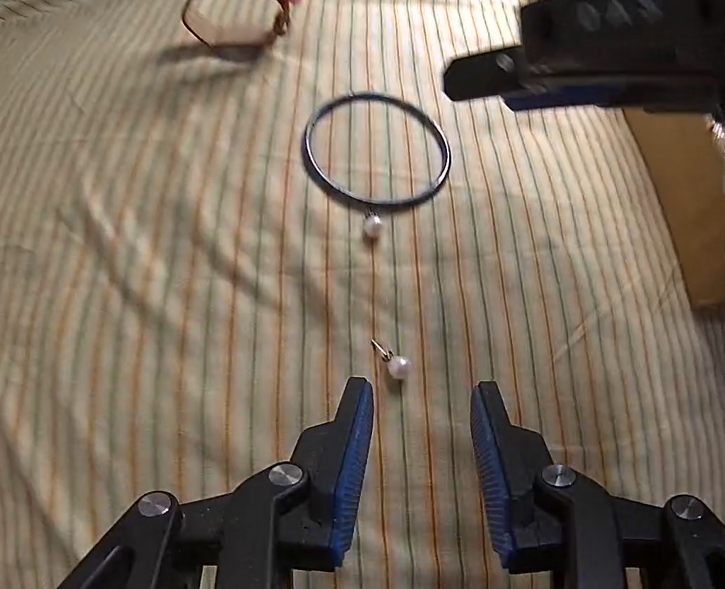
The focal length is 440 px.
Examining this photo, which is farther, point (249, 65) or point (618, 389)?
point (249, 65)

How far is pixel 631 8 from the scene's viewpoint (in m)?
0.065

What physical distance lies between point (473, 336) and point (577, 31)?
0.122 meters

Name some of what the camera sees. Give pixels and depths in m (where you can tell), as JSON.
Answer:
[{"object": "sheet", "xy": [64, 261], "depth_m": 0.156}, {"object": "loose pearl earring", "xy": [397, 367], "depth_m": 0.160}, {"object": "bangle", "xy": [378, 151]}]

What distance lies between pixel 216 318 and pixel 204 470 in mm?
57

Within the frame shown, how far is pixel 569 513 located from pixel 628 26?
3.87 inches

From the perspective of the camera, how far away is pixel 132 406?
14.3cm

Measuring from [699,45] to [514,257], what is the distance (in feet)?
0.437

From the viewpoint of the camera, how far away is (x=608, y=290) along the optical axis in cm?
18.7

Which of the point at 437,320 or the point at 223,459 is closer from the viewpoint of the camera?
the point at 223,459

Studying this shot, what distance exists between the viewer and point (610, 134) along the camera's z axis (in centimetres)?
22.8

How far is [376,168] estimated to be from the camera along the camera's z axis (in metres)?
0.193

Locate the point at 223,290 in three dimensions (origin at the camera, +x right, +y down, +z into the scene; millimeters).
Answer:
(-54, -1, 164)

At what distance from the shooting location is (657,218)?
0.688 ft

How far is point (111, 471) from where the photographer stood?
0.133 meters

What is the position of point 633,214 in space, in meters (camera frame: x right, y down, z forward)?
(0.150, -0.044, 0.206)

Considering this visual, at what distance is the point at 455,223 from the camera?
0.188 metres

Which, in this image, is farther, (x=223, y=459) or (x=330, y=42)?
(x=330, y=42)
